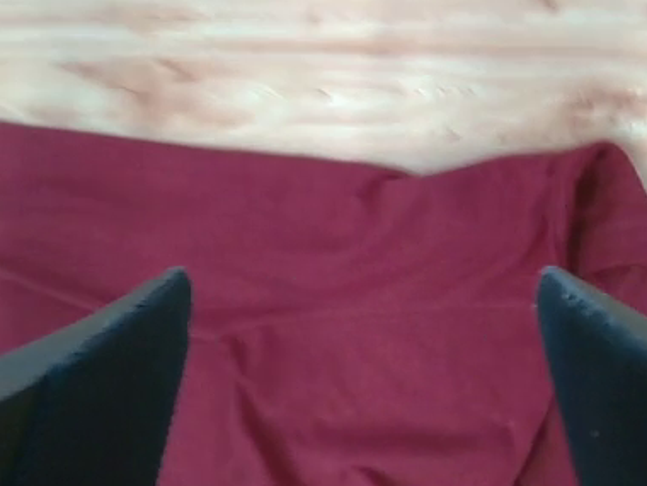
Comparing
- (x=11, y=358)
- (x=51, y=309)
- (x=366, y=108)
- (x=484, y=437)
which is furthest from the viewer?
(x=51, y=309)

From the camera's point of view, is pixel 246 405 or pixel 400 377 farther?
pixel 246 405

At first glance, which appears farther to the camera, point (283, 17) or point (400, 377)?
point (283, 17)

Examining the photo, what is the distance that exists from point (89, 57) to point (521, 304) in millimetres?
365

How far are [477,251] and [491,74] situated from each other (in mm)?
104

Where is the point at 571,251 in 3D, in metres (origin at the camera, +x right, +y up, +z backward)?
(0.134, -0.005, -0.348)

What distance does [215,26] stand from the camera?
0.46 meters

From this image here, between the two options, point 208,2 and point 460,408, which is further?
point 208,2

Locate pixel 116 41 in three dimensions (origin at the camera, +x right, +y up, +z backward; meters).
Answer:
(-0.154, 0.150, -0.491)

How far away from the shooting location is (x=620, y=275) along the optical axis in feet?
1.12

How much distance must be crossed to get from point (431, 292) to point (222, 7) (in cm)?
24.3

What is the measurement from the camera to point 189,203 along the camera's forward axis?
459 millimetres

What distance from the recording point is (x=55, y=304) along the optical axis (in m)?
0.51

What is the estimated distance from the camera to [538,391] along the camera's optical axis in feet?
1.18

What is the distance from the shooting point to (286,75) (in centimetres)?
43.2

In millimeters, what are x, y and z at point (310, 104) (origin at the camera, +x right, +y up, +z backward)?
(-8, 89, -425)

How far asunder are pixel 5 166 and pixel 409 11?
343mm

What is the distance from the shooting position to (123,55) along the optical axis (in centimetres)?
48.9

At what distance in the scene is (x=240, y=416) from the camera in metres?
0.44

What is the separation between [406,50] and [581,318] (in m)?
0.31

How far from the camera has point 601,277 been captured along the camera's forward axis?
0.34 m

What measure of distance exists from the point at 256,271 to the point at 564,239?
7.75 inches

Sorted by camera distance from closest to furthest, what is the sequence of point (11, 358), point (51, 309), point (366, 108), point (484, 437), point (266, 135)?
1. point (11, 358)
2. point (484, 437)
3. point (366, 108)
4. point (266, 135)
5. point (51, 309)
